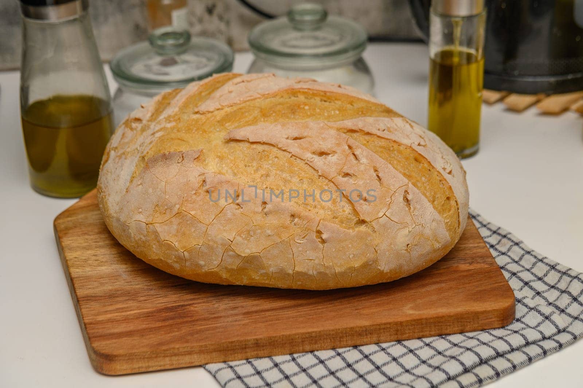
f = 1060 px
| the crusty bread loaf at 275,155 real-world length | 10 inches |
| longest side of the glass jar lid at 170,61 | 4 inches |
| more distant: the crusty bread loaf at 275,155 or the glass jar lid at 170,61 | the glass jar lid |
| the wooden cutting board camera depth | 28 inches |
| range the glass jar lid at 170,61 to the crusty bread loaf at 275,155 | 9 inches |
